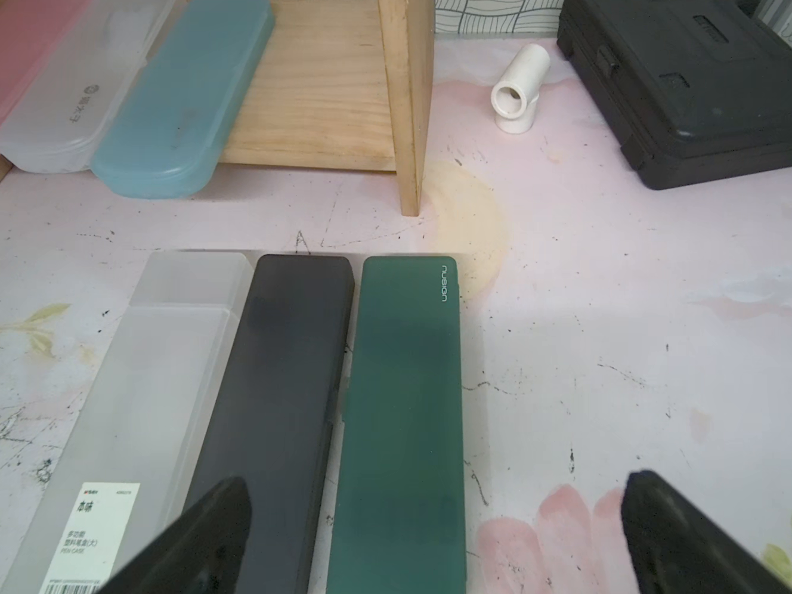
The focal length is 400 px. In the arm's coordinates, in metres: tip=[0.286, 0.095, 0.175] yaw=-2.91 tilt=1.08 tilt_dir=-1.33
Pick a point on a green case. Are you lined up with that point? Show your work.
Green case: pixel (396, 578)
Where the gripper would land if lowered vertically: (435, 536)
Gap right in the image ≈ -0.019 m
Gap up in the image ≈ -0.016 m
Image right, in the arm's axes = (cos(yaw), sin(yaw)) = (cos(-2.91), sin(-2.91)) = (-0.973, -0.230)
Image up, in the arm's axes = (-sin(yaw), cos(yaw)) = (0.230, -0.973)
Move = gap right * image right + gap up * image up = -0.019 * (-0.973, -0.230) + (-0.016) * (0.230, -0.973) = (0.015, 0.020) m
Goal = tip + move = (0.286, 0.095) + (0.015, 0.020) = (0.301, 0.115) m
Length of the move = sqrt(0.015^2 + 0.020^2) = 0.025 m
Lined up (within 0.02 m)? 0.025 >= 0.02, so no
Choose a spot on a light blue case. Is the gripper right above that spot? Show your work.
Light blue case: pixel (157, 156)
Where the gripper would land if lowered vertically: (435, 536)
Gap right in the image ≈ -0.184 m
Gap up in the image ≈ 0.193 m
Image right, in the arm's axes = (cos(yaw), sin(yaw)) = (cos(-2.91), sin(-2.91)) = (-0.973, -0.230)
Image up, in the arm's axes = (-sin(yaw), cos(yaw)) = (0.230, -0.973)
Move = gap right * image right + gap up * image up = -0.184 * (-0.973, -0.230) + 0.193 * (0.230, -0.973) = (0.223, -0.145) m
Goal = tip + move = (0.286, 0.095) + (0.223, -0.145) = (0.509, -0.050) m
Length of the move = sqrt(0.223^2 + (-0.145)^2) = 0.266 m
Lined up (within 0.02 m)? 0.266 >= 0.02, so no
